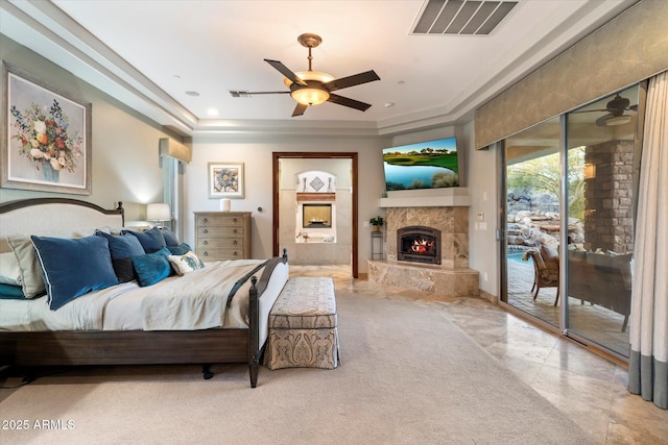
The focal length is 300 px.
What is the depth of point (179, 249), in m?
3.631
